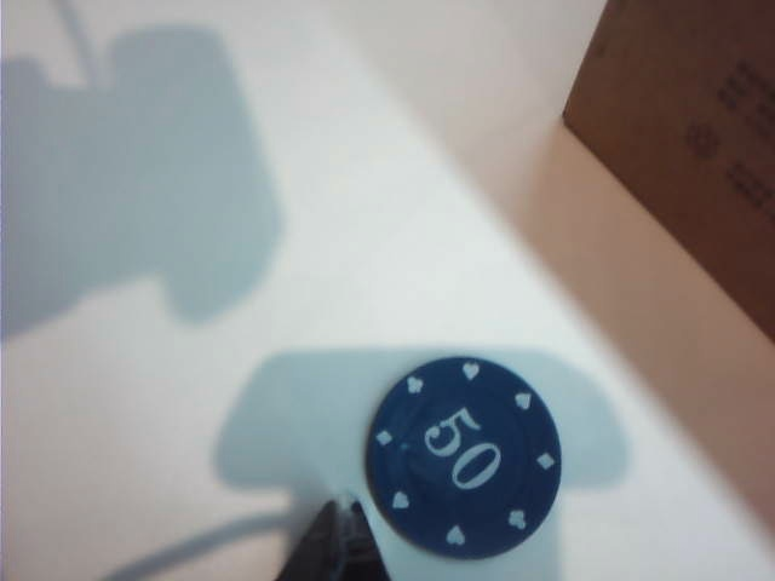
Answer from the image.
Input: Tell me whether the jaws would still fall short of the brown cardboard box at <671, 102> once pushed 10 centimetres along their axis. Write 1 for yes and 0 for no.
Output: 0
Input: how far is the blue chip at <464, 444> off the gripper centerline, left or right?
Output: 23 millimetres right.
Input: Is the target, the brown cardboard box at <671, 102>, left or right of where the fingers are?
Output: Right.
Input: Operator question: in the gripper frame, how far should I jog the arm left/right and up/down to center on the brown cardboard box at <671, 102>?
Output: 61 millimetres right, 57 millimetres up.
